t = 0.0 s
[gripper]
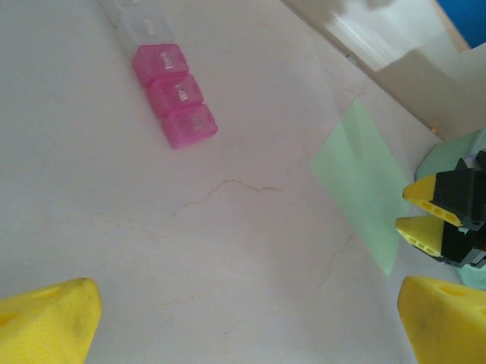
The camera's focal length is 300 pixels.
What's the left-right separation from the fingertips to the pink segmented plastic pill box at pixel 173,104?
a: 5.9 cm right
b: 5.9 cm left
b
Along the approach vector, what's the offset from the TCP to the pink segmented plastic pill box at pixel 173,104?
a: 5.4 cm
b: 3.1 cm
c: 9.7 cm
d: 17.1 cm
d
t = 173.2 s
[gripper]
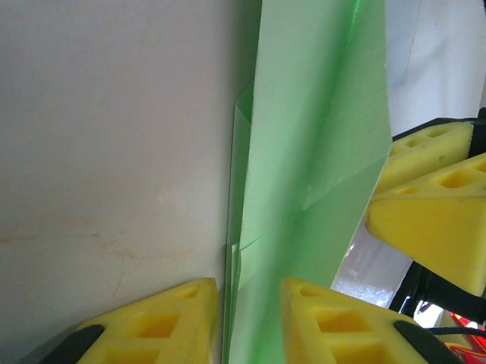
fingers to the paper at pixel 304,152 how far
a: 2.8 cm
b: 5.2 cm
b
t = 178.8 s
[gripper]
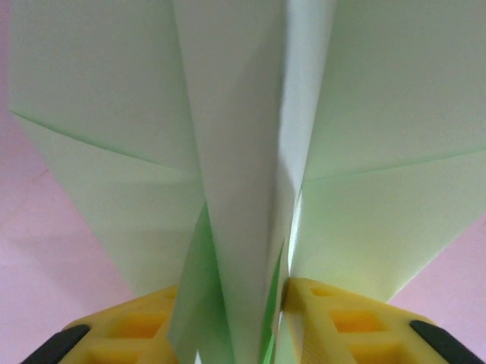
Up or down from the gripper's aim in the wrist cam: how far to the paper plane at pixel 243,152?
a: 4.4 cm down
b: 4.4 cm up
b
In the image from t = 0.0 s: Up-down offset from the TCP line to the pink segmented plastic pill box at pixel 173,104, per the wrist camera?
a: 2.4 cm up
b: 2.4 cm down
a
